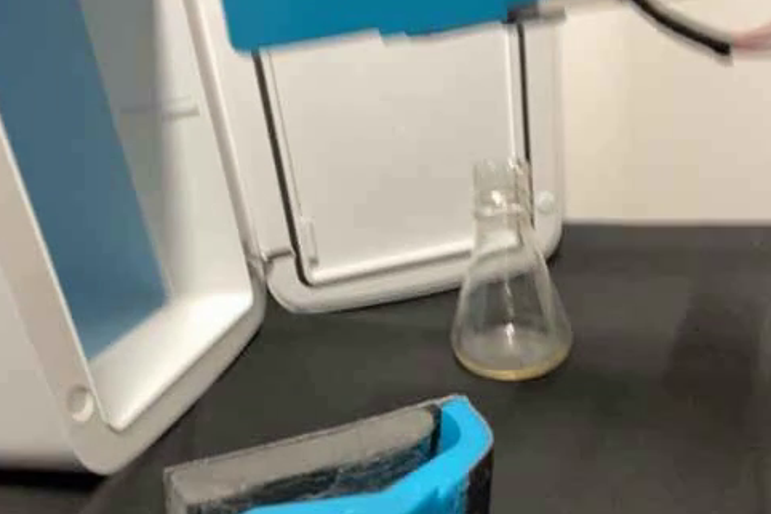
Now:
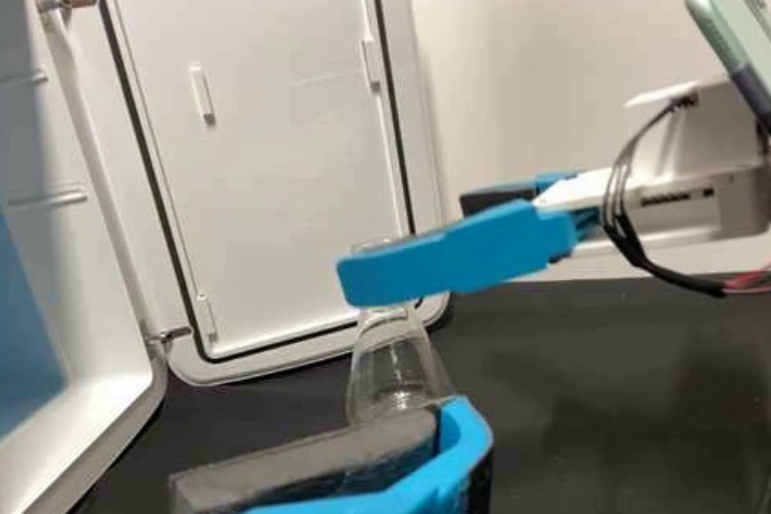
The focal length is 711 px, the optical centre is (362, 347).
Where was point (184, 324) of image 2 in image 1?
[286, 246]
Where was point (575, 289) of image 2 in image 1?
[696, 233]
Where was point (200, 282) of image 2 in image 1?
[304, 204]
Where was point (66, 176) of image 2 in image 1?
[179, 89]
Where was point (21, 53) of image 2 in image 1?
out of view
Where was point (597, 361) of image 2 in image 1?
[724, 307]
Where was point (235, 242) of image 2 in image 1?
[342, 164]
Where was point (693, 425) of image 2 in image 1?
out of view
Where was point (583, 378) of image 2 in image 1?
[709, 325]
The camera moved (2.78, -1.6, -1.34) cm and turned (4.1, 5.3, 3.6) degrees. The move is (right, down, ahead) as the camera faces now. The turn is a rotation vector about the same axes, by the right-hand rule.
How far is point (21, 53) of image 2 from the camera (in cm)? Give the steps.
Same point in image 1: out of view, so can't triangulate
Depth by eye ≈ 52.1 cm
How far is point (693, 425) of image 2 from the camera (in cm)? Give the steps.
Same point in image 1: out of view, so can't triangulate
Depth by eye ≈ 45.3 cm
